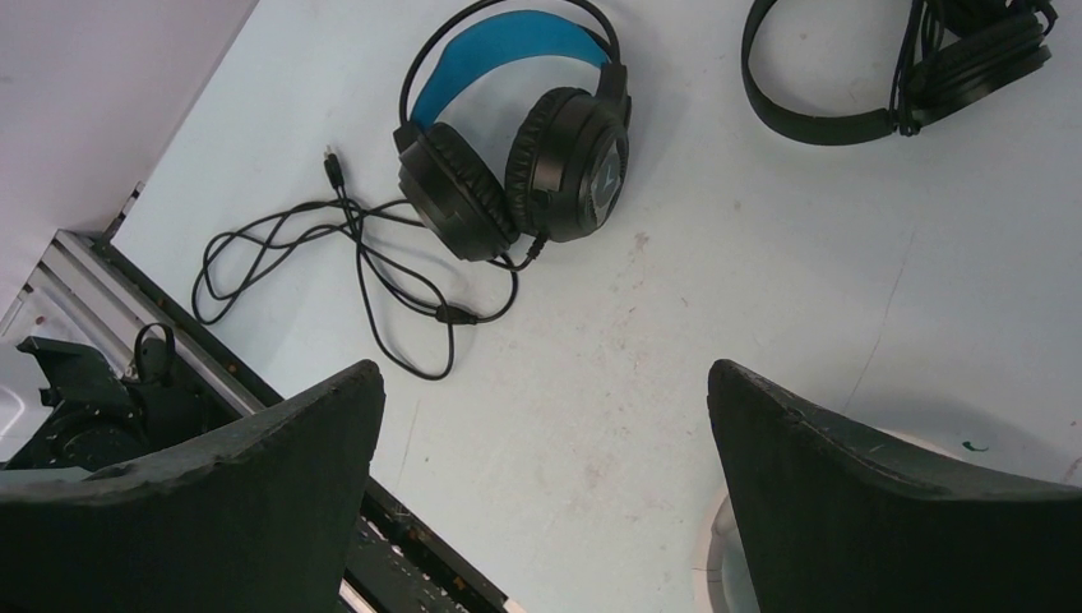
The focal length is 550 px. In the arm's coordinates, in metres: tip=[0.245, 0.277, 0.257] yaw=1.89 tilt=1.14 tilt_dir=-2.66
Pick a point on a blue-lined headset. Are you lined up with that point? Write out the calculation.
Blue-lined headset: pixel (569, 147)
Spot straight below the gripper: (664, 410)
Offset right in the image: about -0.036 m
Offset up in the image: about 0.153 m
Image right, in the arm's axes = (cos(yaw), sin(yaw)) = (cos(1.89), sin(1.89)) = (-0.314, 0.949)
Image up, in the arm's axes = (-sin(yaw), cos(yaw)) = (-0.949, -0.314)
Move = offset right * image right + offset up * image up = -0.036 * (-0.314, 0.949) + 0.153 * (-0.949, -0.314) = (-0.134, -0.082) m
Goal = tip + move = (0.245, 0.277) + (-0.134, -0.082) = (0.111, 0.195) m
Distance to move = sqrt((-0.134)^2 + (-0.082)^2) = 0.157 m
Lined up (within 0.02 m)? 0.157 >= 0.02, so no
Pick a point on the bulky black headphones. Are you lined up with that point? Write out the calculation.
Bulky black headphones: pixel (960, 70)
Spot straight below the gripper: (664, 410)
Offset right in the image: about 0.182 m
Offset up in the image: about 0.180 m
Image right, in the arm's axes = (cos(yaw), sin(yaw)) = (cos(1.89), sin(1.89)) = (-0.314, 0.949)
Image up, in the arm's axes = (-sin(yaw), cos(yaw)) = (-0.949, -0.314)
Move = offset right * image right + offset up * image up = 0.182 * (-0.314, 0.949) + 0.180 * (-0.949, -0.314) = (-0.228, 0.116) m
Goal = tip + move = (0.245, 0.277) + (-0.228, 0.116) = (0.017, 0.393) m
Distance to move = sqrt((-0.228)^2 + 0.116^2) = 0.256 m
Lined up (within 0.02 m)? 0.256 >= 0.02, so no
